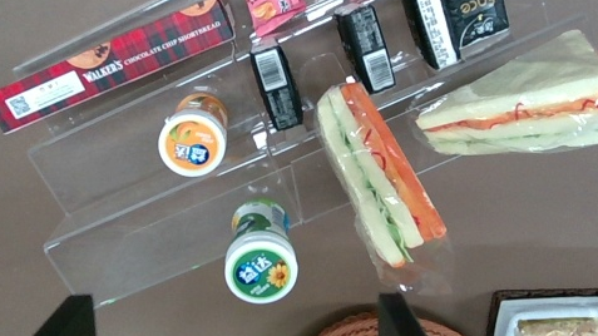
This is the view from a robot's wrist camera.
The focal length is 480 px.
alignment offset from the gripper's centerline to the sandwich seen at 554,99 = 20.2cm to the right; 5.3cm up
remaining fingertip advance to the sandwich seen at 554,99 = 18.2cm
